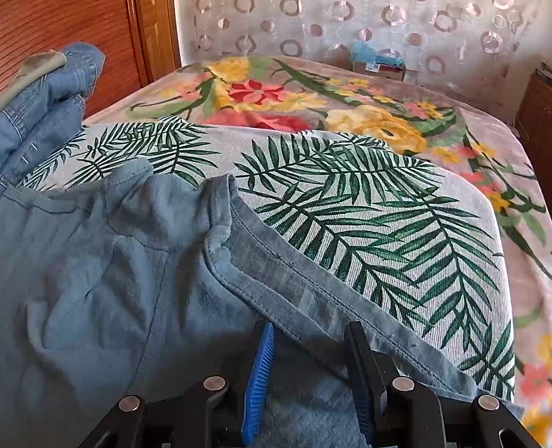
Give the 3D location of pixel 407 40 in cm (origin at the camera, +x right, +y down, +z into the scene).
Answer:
(74.2, -114.7, 137.0)

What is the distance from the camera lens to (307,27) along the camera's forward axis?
1.531m

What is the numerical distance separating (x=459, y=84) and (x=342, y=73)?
93.5 cm

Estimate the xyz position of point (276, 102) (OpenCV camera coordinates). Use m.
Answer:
(-0.006, -0.382, 0.857)

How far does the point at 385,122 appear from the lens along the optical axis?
0.767 metres

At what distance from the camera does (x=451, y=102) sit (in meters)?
0.927

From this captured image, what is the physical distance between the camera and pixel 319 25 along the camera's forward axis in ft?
4.924

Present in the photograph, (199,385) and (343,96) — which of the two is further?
(343,96)

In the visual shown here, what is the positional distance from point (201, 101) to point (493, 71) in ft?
5.475

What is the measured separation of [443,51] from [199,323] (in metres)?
1.901

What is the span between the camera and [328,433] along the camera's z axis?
95mm

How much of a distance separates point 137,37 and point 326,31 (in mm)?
1116

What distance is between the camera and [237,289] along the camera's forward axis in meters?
0.138

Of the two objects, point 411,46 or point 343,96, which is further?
point 411,46

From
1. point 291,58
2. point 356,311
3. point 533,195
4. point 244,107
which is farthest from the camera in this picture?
point 291,58

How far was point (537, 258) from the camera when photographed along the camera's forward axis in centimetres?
41.2

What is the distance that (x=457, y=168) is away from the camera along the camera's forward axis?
0.618 meters

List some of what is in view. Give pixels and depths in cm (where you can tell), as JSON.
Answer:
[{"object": "pants", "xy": [101, 275]}, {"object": "floral blanket", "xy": [357, 107], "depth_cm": 82.4}]
